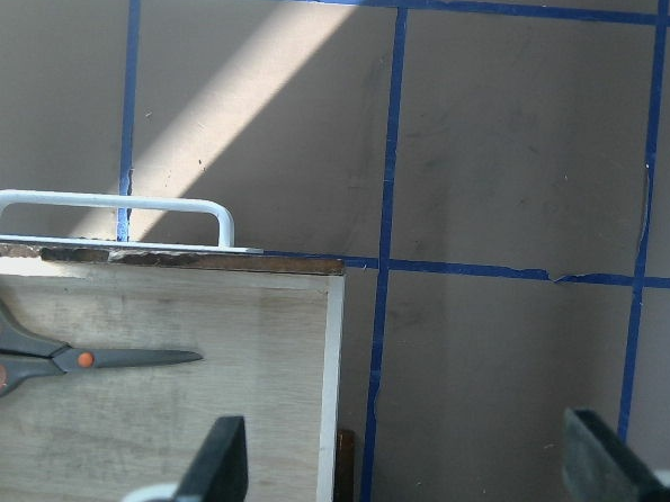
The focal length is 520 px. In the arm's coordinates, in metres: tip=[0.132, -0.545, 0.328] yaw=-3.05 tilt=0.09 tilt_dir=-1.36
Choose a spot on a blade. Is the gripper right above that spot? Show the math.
Blade: at (73, 360)
Going straight down, the gripper lands at: (381, 294)
Error right in the image ≈ -0.218 m
Error up in the image ≈ -0.028 m
Image right, in the arm's axes = (cos(yaw), sin(yaw)) = (cos(-3.05), sin(-3.05)) = (-0.996, -0.091)
Image up, in the arm's axes = (-sin(yaw), cos(yaw)) = (0.091, -0.996)
Move = error right * image right + error up * image up = -0.218 * (-0.996, -0.091) + (-0.028) * (0.091, -0.996) = (0.215, 0.048) m
Target = tip + move = (0.132, -0.545) + (0.215, 0.048) = (0.347, -0.497) m
Distance to move = sqrt(0.215^2 + 0.048^2) = 0.220 m
Lined up (within 0.02 m)? 0.220 >= 0.02, so no
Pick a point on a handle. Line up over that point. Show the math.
Handle: at (8, 197)
Going straight down, the gripper lands at: (381, 294)
Error right in the image ≈ -0.261 m
Error up in the image ≈ 0.087 m
Image right, in the arm's axes = (cos(yaw), sin(yaw)) = (cos(-3.05), sin(-3.05)) = (-0.996, -0.091)
Image up, in the arm's axes = (-sin(yaw), cos(yaw)) = (0.091, -0.996)
Move = error right * image right + error up * image up = -0.261 * (-0.996, -0.091) + 0.087 * (0.091, -0.996) = (0.268, -0.063) m
Target = tip + move = (0.132, -0.545) + (0.268, -0.063) = (0.400, -0.608) m
Distance to move = sqrt(0.268^2 + (-0.063)^2) = 0.275 m
Lined up already (within 0.02 m)? 0.275 >= 0.02, so no
